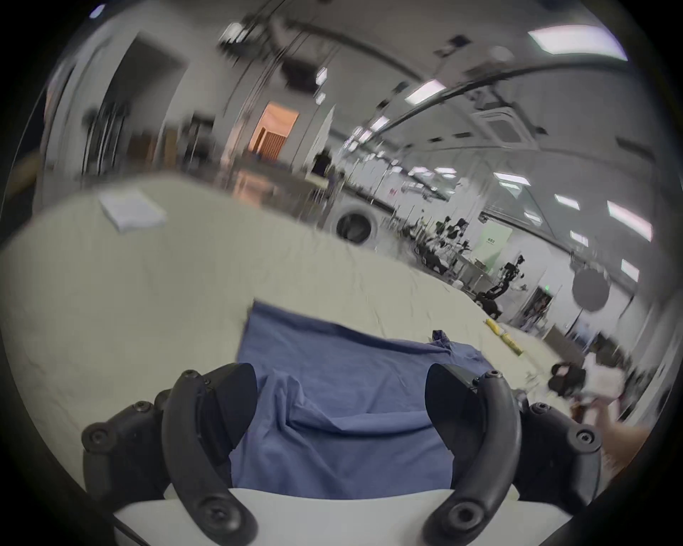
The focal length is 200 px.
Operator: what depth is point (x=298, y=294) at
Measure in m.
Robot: 0.438 meters.
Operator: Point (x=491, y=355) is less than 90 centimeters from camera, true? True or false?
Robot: True.
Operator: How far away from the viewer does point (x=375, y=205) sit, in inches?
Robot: 73.8 inches.
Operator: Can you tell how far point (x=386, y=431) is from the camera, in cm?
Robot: 21.8 centimeters.
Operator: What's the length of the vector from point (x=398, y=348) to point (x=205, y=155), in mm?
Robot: 6333 millimeters.
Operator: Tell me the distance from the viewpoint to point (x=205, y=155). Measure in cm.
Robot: 409.3 centimeters.
